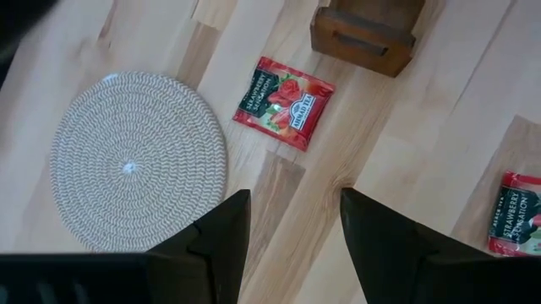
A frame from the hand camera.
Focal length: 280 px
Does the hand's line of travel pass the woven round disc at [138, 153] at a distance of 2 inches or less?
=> no
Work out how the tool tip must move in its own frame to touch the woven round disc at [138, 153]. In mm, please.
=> 144 millimeters to the left, then 36 millimeters down, then 159 millimeters forward
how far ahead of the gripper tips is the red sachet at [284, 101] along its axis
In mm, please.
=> 155 millimeters
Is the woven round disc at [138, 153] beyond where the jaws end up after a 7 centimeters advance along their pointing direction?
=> yes
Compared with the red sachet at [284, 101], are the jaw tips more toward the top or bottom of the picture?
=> bottom
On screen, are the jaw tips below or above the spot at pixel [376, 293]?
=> above
